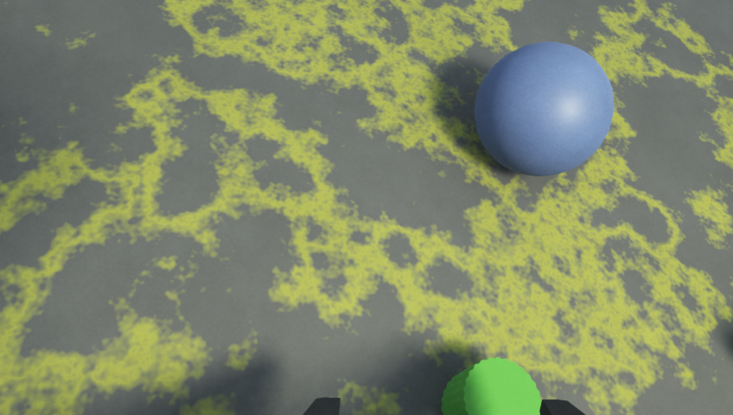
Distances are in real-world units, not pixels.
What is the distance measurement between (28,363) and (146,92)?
0.11 m

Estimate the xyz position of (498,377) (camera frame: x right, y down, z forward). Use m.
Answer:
(0.043, 0.055, 0.167)

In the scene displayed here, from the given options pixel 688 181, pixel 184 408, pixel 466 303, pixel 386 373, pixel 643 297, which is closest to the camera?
pixel 184 408

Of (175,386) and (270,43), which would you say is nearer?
(175,386)

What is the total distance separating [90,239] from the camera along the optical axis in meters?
0.17

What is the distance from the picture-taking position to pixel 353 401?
0.559 feet

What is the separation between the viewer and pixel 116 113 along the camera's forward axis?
0.663ft

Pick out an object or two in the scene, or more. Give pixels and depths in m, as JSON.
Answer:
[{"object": "ball", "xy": [544, 109], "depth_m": 0.196}, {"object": "cap", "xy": [492, 391], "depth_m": 0.164}]

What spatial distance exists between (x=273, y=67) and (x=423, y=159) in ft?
0.26

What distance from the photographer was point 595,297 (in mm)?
216

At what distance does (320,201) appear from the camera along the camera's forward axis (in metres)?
0.20

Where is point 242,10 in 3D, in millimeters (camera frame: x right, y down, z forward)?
(-60, -95, 247)

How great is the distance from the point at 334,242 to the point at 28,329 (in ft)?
0.34

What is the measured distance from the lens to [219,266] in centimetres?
18.2

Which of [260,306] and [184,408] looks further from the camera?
[260,306]

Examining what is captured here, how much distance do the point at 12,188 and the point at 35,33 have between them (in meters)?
0.07

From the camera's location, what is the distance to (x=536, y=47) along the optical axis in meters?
0.21

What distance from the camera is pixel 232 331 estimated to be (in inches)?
6.76
